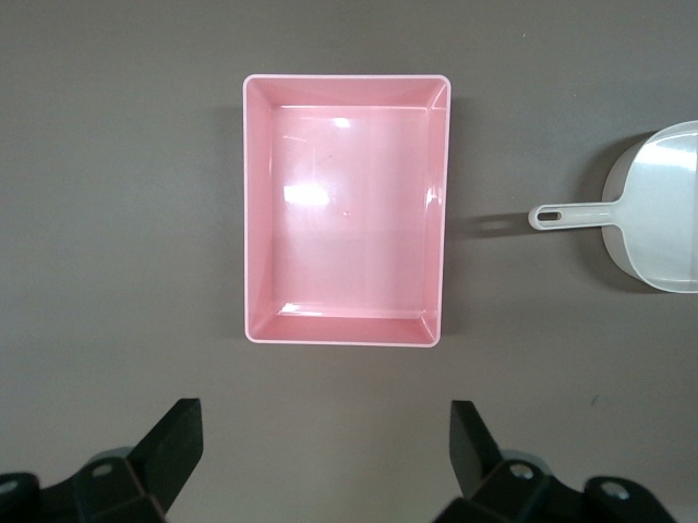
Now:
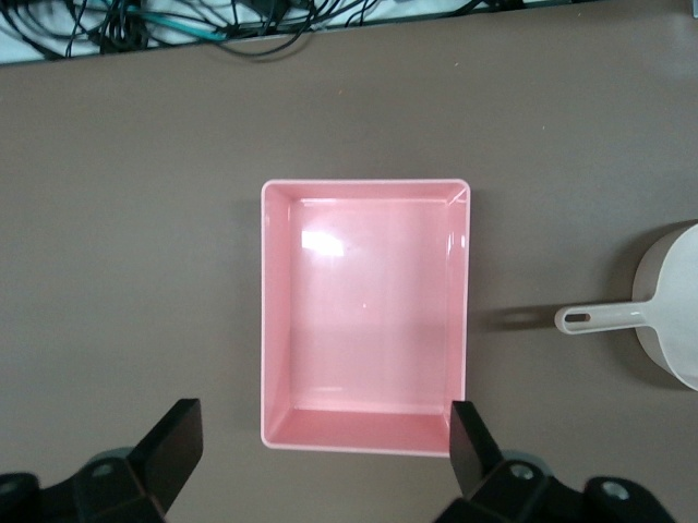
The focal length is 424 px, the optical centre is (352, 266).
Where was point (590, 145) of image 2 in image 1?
[568, 53]
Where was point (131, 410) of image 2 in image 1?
[115, 320]
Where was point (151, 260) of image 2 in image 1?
[129, 169]
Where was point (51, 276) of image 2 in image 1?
[25, 186]
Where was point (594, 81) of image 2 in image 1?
out of view
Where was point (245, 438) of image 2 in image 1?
[230, 345]
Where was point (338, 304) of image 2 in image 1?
[320, 212]
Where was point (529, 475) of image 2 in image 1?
on the gripper
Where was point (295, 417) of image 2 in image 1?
[278, 320]
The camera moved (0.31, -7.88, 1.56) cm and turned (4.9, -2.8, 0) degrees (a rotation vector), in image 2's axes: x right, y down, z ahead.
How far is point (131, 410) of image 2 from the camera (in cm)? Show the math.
Match in image 1: (115, 320)
Lens distortion: small
Without the rotation = (115, 320) rotated by (-4.9, 2.8, 0) degrees = (138, 355)
Shift in y = 355 - 410 = -55 px
Pixels from centre = 355 - 266 = 89 px
Depth = (focal length · move down - pixels from centre · move ahead) / shift = (424 · (-7.88) - 89 · 1.56) / (-55) = (-3341.12 - 138.84) / (-55) = -3479.96 / (-55) = 63.3 cm
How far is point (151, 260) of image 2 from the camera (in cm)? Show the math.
Match in image 1: (129, 169)
Lens distortion: small
Without the rotation = (129, 169) rotated by (-4.9, 2.8, 0) degrees = (158, 208)
Shift in y = 208 - 260 = -52 px
Pixels from centre = 208 - 266 = -58 px
Depth = (focal length · move down - pixels from centre · move ahead) / shift = (424 · (-7.88) - (-58) · 1.56) / (-52) = (-3341.12 - (-90.48)) / (-52) = -3250.64 / (-52) = 62.5 cm
